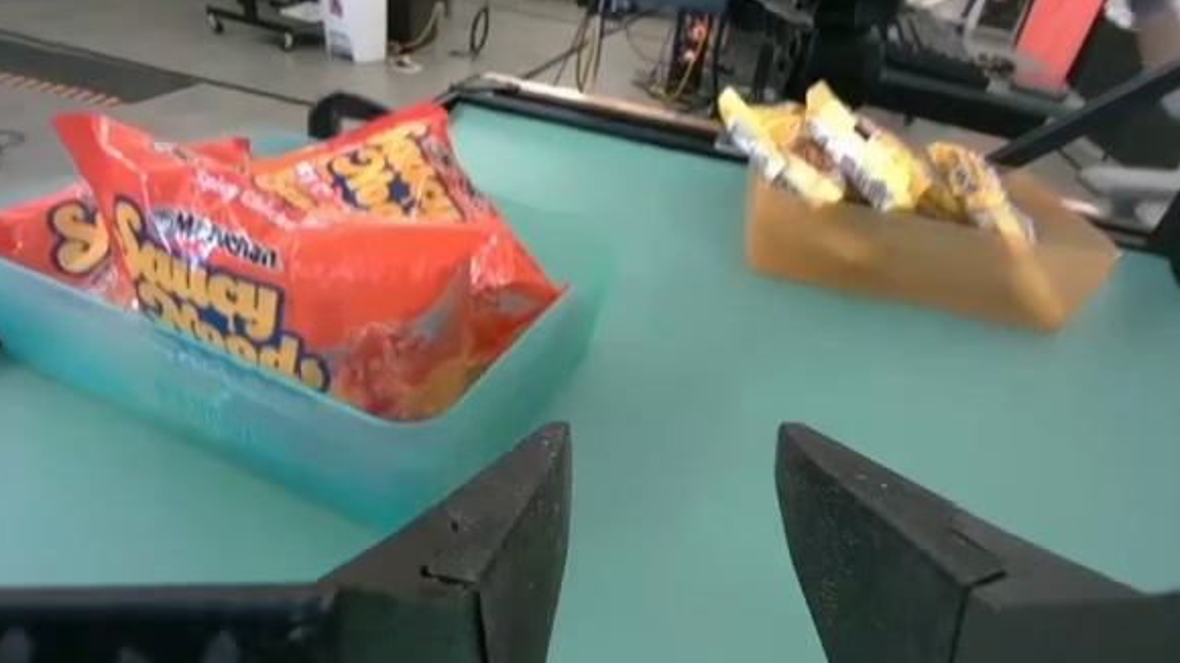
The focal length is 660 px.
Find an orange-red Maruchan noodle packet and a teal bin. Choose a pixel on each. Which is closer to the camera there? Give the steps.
Orange-red Maruchan noodle packet: at (322, 291), depth: about 22.6 cm
Teal bin: at (377, 468), depth: about 25.5 cm
Depths: 22.6 < 25.5
Closer to the camera: orange-red Maruchan noodle packet
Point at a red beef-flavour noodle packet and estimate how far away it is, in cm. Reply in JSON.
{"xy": [387, 169], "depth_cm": 31.8}
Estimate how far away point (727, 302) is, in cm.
43.8
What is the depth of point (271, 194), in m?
0.225
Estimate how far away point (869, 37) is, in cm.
57.6
